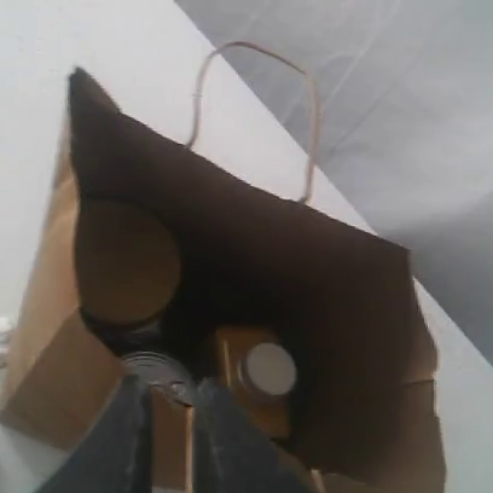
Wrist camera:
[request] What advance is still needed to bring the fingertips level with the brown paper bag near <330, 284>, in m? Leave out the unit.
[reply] 0.292
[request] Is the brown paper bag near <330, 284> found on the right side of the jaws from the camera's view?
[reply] yes
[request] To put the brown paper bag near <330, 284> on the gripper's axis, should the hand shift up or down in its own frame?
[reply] down
